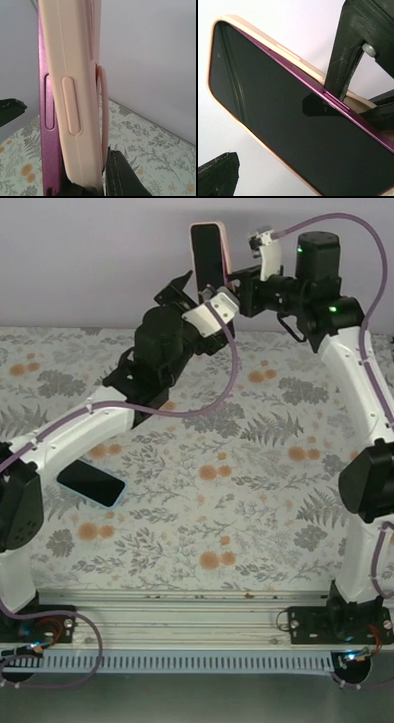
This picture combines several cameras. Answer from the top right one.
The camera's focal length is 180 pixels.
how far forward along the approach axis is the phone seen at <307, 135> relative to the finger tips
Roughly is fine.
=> Still 0.02 meters.
